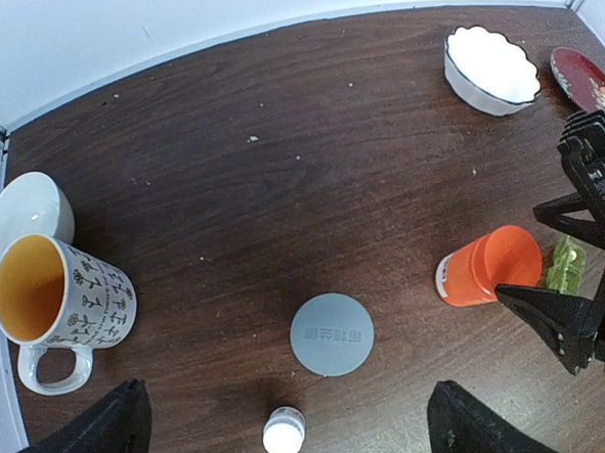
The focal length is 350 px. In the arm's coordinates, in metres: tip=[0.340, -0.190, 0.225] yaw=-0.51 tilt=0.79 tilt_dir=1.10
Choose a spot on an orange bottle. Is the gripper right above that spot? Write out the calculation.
Orange bottle: at (506, 257)
Where the gripper would land: (299, 371)
Offset right in the picture ≈ 0.149 m
Offset up in the picture ≈ 0.073 m
Picture right, in the arm's axes = (cos(yaw), sin(yaw)) = (cos(-0.51), sin(-0.51)) = (0.873, -0.488)
Picture up, in the arm's axes = (-sin(yaw), cos(yaw)) = (0.488, 0.873)
Move = offset right × picture right + offset up × picture up = 0.149 × (0.873, -0.488) + 0.073 × (0.488, 0.873) = (0.166, -0.009) m
Goal = tip + move = (0.340, -0.190) + (0.166, -0.009) = (0.506, -0.199) m
Length of the move = √(0.166² + (-0.009)²) = 0.166 m
Lined up (within 0.02 m)? 0.166 ≥ 0.02, so no
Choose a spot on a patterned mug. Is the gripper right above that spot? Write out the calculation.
Patterned mug: at (55, 278)
Where the gripper would land: (299, 371)
Offset right in the picture ≈ -0.226 m
Offset up in the picture ≈ 0.068 m
Picture right, in the arm's axes = (cos(yaw), sin(yaw)) = (cos(-0.51), sin(-0.51)) = (0.873, -0.488)
Picture up, in the arm's axes = (-sin(yaw), cos(yaw)) = (0.488, 0.873)
Move = offset right × picture right + offset up × picture up = -0.226 × (0.873, -0.488) + 0.068 × (0.488, 0.873) = (-0.164, 0.170) m
Goal = tip + move = (0.340, -0.190) + (-0.164, 0.170) = (0.176, -0.020) m
Length of the move = √((-0.164)² + 0.170²) = 0.236 m
Lined up (within 0.02 m)? 0.236 ≥ 0.02, so no
